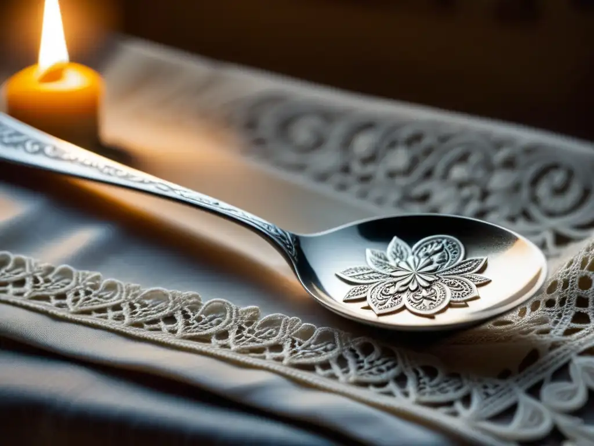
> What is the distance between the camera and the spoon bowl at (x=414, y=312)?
I'd say 9.4in.
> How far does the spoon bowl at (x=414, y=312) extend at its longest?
2.4in end to end.
